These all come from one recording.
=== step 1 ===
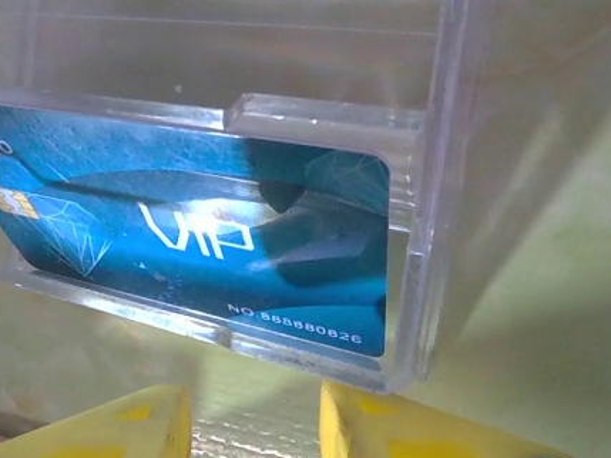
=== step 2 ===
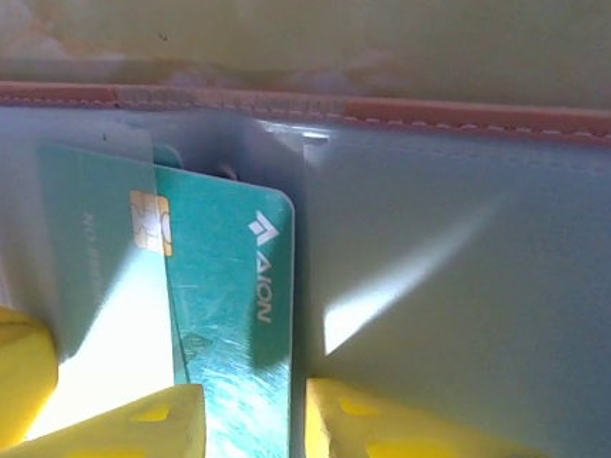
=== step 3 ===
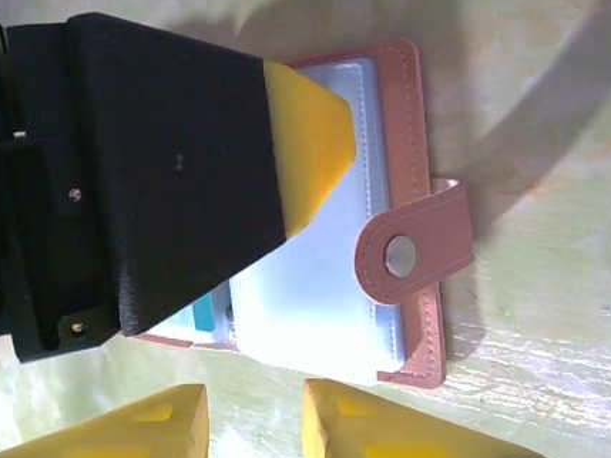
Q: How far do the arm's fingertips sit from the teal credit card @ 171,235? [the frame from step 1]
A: 3.3 cm
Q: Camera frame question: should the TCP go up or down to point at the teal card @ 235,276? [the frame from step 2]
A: up
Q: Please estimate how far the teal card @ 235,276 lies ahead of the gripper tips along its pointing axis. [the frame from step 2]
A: 0.5 cm
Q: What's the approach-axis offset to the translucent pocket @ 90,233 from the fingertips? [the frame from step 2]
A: 2.2 cm
